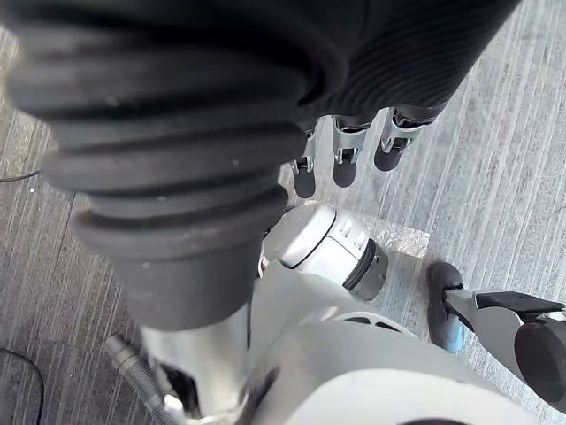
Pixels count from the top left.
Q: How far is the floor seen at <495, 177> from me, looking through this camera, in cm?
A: 56.0 cm
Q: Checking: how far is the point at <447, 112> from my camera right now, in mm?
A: 554 mm
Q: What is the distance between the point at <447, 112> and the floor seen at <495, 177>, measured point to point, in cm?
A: 16.9 cm
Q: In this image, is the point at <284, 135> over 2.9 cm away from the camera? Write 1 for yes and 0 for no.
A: 1
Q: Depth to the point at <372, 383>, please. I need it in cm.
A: 6.2 cm
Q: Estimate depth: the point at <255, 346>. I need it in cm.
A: 11.1 cm
